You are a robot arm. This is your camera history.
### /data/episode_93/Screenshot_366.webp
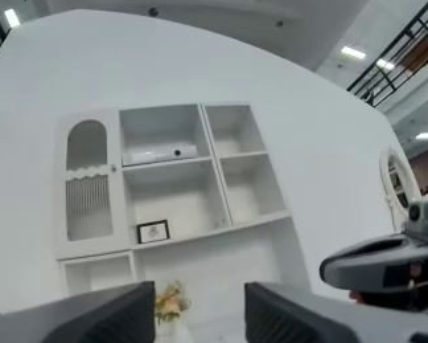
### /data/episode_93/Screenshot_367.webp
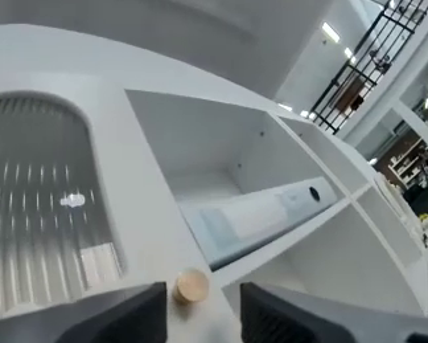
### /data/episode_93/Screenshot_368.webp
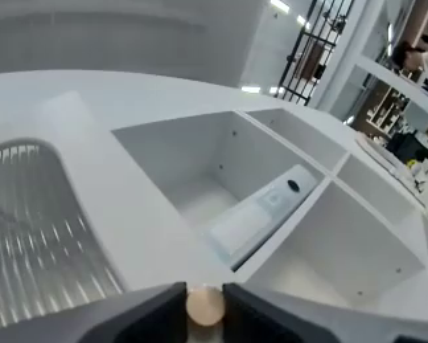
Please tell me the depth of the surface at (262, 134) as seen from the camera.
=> around 1.7 feet
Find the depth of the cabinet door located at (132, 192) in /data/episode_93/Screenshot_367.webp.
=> around 0.5 feet
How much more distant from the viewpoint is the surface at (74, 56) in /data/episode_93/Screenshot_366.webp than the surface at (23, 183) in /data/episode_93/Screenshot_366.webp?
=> around 1.4 feet
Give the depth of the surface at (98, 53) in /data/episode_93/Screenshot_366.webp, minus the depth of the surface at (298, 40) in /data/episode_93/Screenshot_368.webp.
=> -8.1 feet
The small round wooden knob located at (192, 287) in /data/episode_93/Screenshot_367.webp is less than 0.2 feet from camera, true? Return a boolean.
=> false
